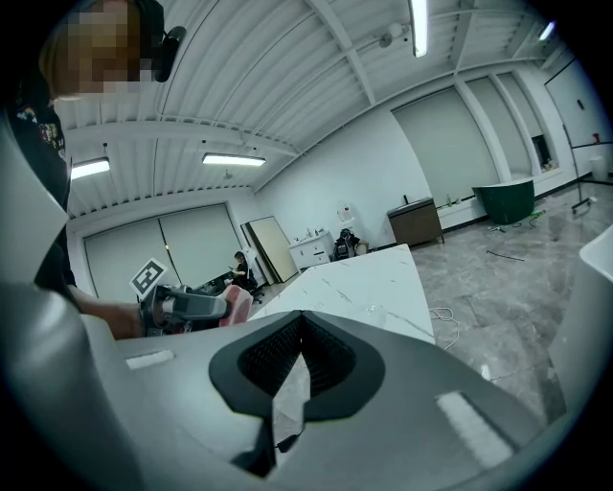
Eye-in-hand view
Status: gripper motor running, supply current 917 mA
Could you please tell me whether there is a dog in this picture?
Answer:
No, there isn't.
Say which is nearer to the lens: the point at pixel (237, 306) or the spot at (386, 275).
Answer:
the point at pixel (237, 306)
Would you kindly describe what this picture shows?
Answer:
A wide-angle view from a gripper shows a white marbled table in a bright room with a ribbed white ceiling, a person close by on the left, another person seated in the background, and a dark green tub near the far wall.
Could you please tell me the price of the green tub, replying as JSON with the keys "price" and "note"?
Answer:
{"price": null, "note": "I'm sorry, the price can't be determined from the photo."}
Find the depth of the spot at (430, 193). Answer in m.
Answer:
2.06 m
Give me the range from the camera to the spot at (283, 281). Answer in m.
Answer:
3.63 m
the spot at (263, 251) further than 6.6 m from cam
Answer:
no
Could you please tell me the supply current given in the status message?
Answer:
917 mA
